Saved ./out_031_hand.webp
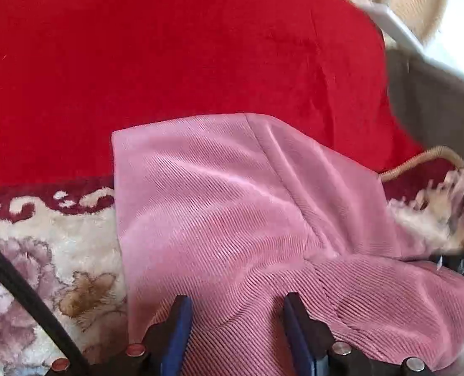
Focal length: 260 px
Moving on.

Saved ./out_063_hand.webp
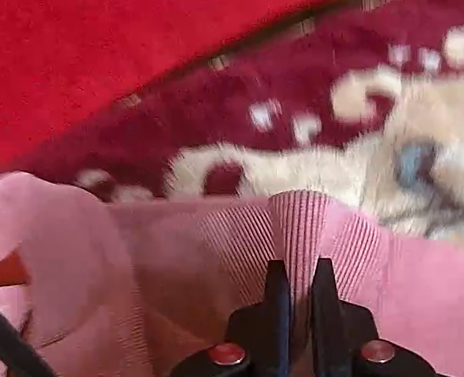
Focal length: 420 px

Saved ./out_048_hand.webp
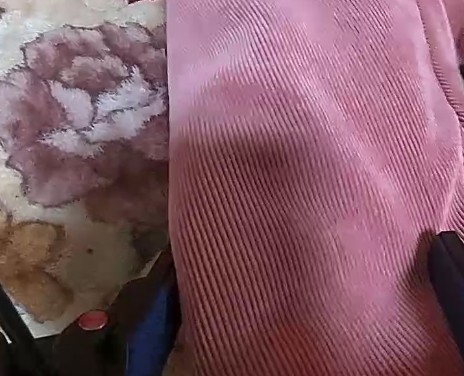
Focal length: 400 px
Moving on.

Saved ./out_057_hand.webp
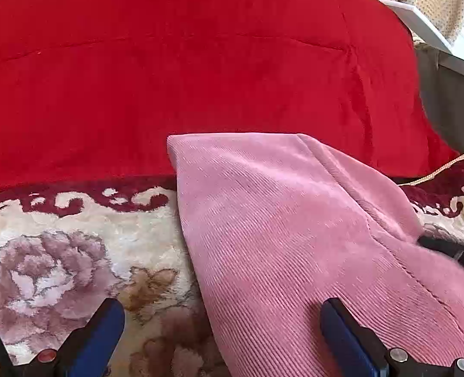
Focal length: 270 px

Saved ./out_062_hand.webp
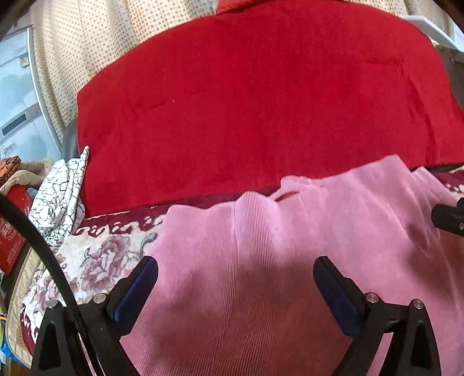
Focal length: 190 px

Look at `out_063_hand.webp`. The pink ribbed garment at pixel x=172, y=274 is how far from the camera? 0.146 m
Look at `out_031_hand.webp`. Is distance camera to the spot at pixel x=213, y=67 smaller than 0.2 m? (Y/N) N
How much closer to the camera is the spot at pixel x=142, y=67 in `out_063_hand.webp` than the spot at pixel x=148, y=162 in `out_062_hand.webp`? 0.173 m
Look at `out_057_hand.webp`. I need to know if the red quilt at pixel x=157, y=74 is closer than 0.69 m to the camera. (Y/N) Y
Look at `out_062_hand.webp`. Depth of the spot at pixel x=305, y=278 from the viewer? 0.143 m
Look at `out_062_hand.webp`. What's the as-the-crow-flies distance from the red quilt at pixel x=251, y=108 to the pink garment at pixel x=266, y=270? 0.318 m
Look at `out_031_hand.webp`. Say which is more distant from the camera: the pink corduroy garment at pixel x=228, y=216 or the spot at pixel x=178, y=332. the pink corduroy garment at pixel x=228, y=216
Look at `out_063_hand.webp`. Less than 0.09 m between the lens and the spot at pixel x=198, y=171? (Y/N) N
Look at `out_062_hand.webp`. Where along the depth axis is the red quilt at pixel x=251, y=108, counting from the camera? 0.370 m
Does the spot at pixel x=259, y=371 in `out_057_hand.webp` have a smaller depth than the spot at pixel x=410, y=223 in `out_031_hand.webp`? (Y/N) Y
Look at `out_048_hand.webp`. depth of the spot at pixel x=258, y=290 0.106 m
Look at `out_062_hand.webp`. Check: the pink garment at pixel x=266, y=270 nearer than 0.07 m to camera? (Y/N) N
